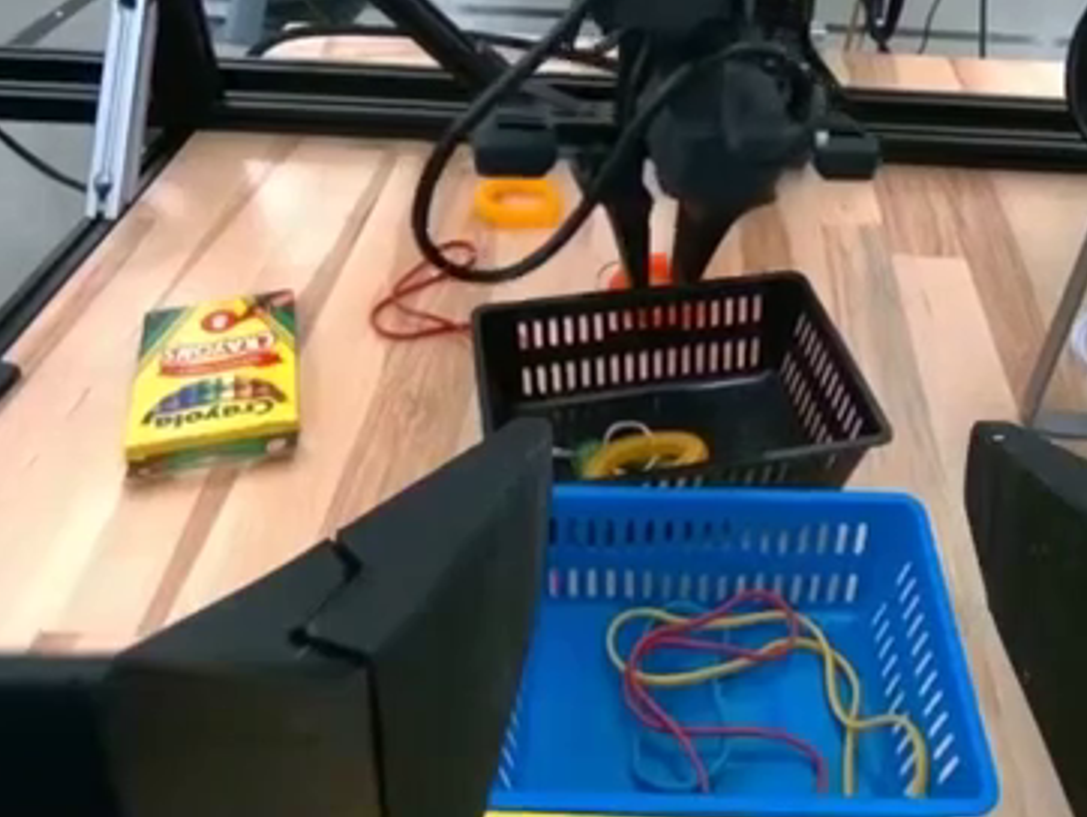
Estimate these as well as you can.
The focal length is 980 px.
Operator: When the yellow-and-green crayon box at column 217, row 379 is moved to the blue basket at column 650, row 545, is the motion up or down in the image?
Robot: down
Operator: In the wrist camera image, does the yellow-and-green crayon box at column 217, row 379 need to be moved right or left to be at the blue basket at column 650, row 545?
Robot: right
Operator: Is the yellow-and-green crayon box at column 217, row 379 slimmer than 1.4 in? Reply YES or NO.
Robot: NO
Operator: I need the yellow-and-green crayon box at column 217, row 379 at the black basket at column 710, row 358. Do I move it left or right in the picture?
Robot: right
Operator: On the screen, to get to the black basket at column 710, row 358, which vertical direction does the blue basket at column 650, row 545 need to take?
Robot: up
